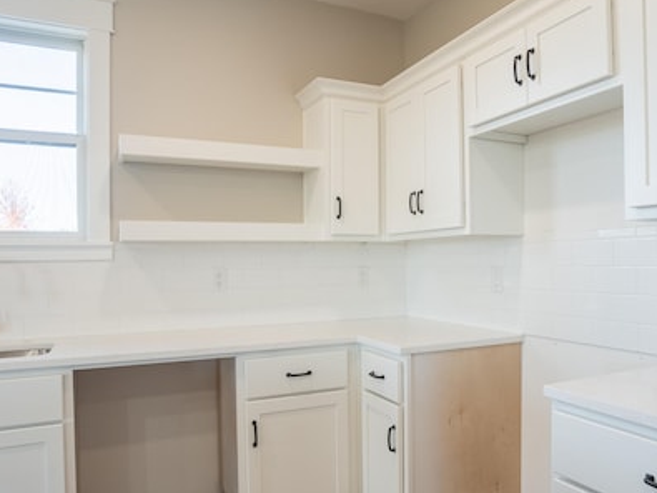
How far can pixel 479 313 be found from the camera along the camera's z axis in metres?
2.76

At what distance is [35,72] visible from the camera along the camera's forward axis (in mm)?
2902

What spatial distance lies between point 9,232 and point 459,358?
2.15 meters

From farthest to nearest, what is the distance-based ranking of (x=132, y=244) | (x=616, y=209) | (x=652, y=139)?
(x=132, y=244) > (x=616, y=209) > (x=652, y=139)

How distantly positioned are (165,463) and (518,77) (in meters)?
2.50

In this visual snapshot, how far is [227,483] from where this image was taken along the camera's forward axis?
283cm

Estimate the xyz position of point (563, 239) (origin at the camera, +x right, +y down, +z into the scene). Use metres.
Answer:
(1.00, -0.03, 2.29)

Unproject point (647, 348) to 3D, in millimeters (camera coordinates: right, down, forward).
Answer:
(1157, 370, 1904)

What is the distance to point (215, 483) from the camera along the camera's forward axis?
3.04 m

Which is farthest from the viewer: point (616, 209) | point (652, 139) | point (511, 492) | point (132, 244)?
point (132, 244)

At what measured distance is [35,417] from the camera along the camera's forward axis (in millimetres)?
2160

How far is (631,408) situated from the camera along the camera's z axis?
128 cm

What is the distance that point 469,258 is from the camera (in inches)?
112

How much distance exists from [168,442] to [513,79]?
240 centimetres

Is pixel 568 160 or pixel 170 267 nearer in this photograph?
pixel 568 160

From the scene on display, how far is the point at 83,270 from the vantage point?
9.27 feet

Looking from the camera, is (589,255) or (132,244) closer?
(589,255)

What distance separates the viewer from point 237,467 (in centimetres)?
251

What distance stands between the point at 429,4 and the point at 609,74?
1863 mm

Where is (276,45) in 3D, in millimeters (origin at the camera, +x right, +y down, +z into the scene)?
(-280, -1135, 3255)

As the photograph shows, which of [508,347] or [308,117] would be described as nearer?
[508,347]

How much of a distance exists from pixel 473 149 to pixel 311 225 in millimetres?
1023

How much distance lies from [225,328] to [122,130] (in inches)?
44.3
